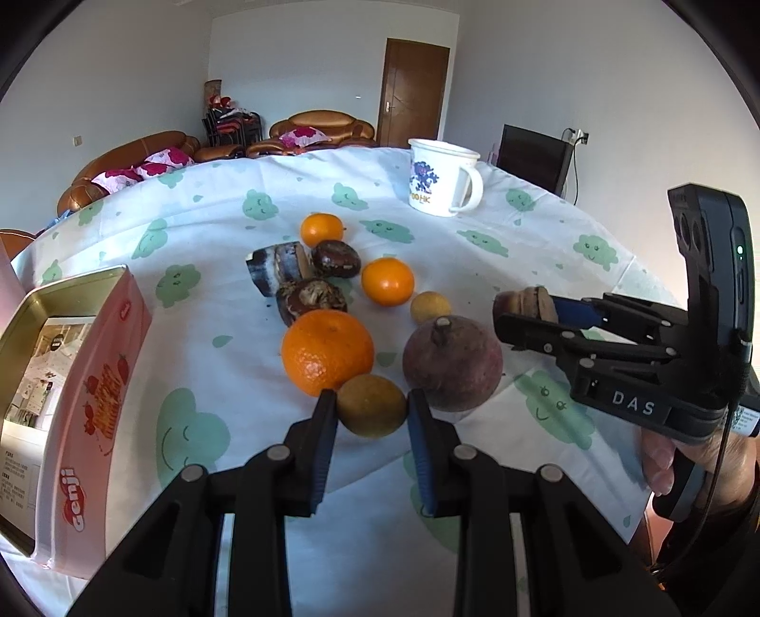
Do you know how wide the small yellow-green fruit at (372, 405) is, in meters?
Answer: Approximately 0.027 meters.
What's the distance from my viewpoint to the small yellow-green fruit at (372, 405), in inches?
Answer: It's 4.1 inches away.
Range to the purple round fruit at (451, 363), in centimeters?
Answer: The camera is 12.3 centimeters from the purple round fruit at (451, 363).
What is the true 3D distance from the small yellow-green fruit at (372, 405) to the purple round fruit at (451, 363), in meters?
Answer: Best guess: 0.041 meters.
